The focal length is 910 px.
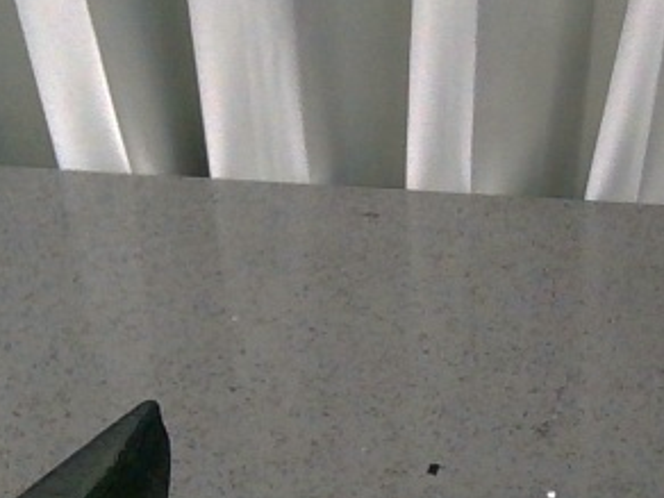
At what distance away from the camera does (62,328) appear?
55.9 cm

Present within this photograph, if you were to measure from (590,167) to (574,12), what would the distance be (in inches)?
4.70

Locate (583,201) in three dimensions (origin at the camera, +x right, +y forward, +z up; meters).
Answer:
(0.187, 0.659, 0.036)

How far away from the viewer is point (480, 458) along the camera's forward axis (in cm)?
45.0

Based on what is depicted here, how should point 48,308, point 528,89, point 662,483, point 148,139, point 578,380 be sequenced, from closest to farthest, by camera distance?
point 662,483 → point 578,380 → point 48,308 → point 528,89 → point 148,139

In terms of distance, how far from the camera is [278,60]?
25.05 inches

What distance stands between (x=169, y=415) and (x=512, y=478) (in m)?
0.182

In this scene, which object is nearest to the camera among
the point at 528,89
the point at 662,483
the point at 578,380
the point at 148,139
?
the point at 662,483

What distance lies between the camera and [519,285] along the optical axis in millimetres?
573

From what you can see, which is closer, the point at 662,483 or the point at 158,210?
the point at 662,483

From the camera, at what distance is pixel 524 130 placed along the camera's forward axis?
653mm

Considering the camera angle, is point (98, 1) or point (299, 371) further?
point (98, 1)

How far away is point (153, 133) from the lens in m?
0.711

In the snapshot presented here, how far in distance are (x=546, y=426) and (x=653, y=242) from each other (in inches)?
8.13

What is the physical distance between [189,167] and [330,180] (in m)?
0.120

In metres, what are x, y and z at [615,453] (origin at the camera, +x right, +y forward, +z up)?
(0.143, 0.447, -0.104)

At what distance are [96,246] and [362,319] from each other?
198 millimetres

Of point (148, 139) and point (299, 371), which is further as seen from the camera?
point (148, 139)

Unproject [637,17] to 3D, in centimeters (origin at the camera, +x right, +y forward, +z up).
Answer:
(19.8, 56.9, 15.1)

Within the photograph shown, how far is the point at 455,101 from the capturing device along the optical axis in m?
0.625

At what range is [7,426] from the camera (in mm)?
490

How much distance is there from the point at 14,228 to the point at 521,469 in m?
0.398

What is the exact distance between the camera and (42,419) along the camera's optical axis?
49.3 cm
